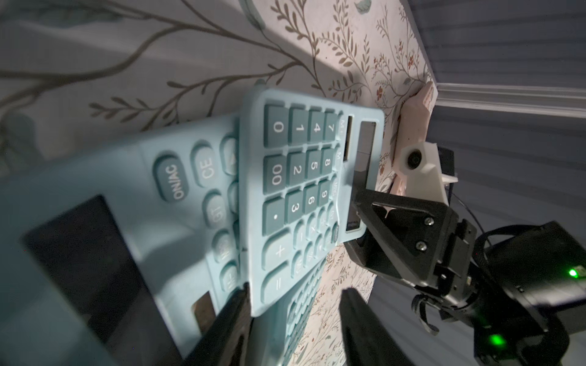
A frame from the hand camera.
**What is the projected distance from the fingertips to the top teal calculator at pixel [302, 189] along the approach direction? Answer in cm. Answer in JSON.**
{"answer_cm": 5}

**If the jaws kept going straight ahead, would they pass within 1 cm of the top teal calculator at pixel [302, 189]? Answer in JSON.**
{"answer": false}

